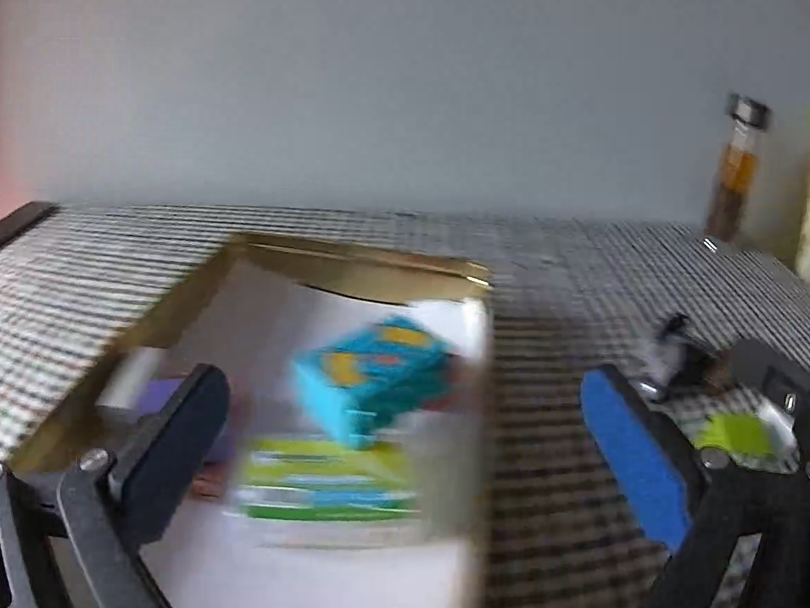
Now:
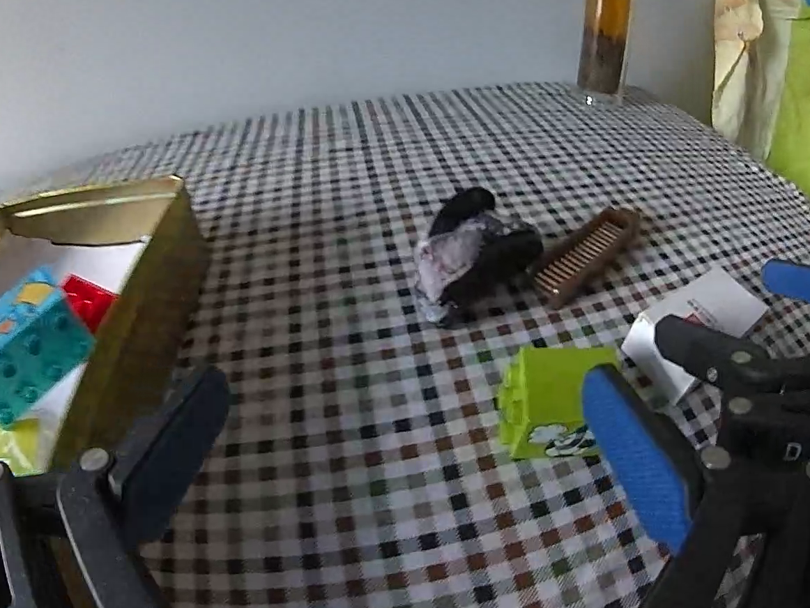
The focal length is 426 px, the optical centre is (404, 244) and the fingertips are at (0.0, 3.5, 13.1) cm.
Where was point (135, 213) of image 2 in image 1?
[405, 279]
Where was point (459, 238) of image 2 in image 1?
[675, 346]
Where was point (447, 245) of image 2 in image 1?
[669, 351]
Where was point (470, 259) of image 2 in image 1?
[683, 361]
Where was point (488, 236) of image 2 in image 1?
[690, 348]
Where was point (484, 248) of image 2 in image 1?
[689, 356]
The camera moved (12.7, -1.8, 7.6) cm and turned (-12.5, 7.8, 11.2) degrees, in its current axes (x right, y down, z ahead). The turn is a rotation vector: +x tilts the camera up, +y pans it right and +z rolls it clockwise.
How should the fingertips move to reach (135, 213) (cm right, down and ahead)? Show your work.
Match in image 1: (405, 279)
Lens distortion: too large to triangulate
Depth ≈ 22.0 cm
Right of the camera ≈ -16.3 cm
Down from the camera ≈ -1.9 cm
Offset = (right, down, depth) - fingertips = (-16.3, -1.9, 22.0) - (0.0, 3.5, 13.1) = (-16.3, -5.4, 8.9) cm
Would the fingertips close on that exact spot? no
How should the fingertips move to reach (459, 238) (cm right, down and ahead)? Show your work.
Match in image 1: (675, 346)
Lens distortion: too large to triangulate
Depth ≈ 19.4 cm
Right of the camera = (x - centre x) × depth / focal length = (459 - 404) × 19.4 / 426 = 2.5 cm
Down from the camera = (y - centre y) × depth / focal length = (238 - 244) × 19.4 / 426 = -0.3 cm
Offset = (right, down, depth) - fingertips = (2.5, -0.3, 19.4) - (0.0, 3.5, 13.1) = (2.5, -3.8, 6.3) cm
Would the fingertips close on that exact spot? no
